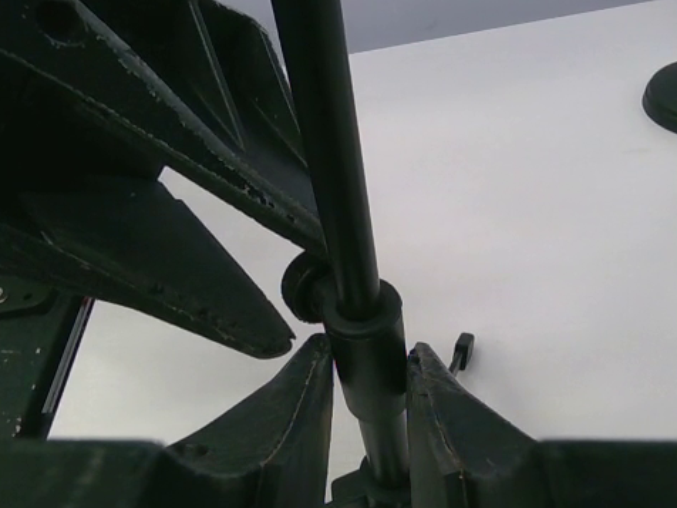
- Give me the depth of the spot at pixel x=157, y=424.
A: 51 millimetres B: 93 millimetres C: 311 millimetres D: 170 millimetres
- C
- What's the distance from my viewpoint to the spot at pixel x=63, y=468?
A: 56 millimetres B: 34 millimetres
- B
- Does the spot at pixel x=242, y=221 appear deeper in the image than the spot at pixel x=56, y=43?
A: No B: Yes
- B
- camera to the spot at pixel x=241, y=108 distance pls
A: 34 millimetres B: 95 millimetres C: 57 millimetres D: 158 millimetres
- D
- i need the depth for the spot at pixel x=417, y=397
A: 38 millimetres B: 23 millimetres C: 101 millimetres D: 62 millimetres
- C
